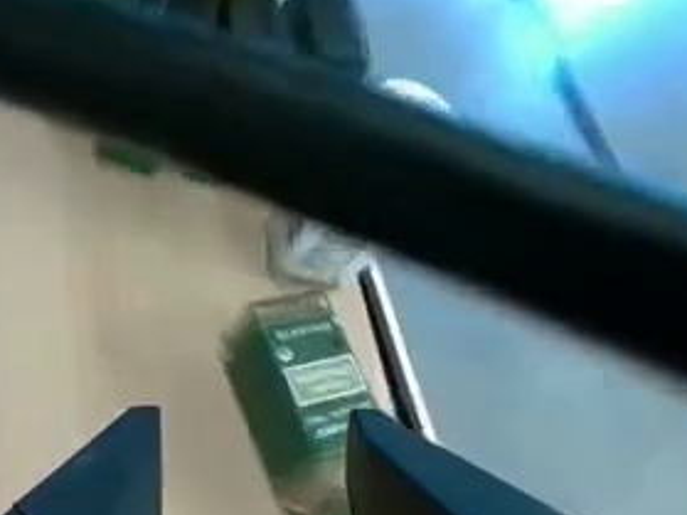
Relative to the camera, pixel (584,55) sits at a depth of 8.2 feet.
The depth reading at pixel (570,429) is 5.6 feet.
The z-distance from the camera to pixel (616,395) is 6.0 feet.
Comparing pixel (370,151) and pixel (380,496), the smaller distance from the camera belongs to pixel (370,151).
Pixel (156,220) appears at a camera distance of 1.3 feet.
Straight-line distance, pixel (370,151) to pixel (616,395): 6.2 feet.
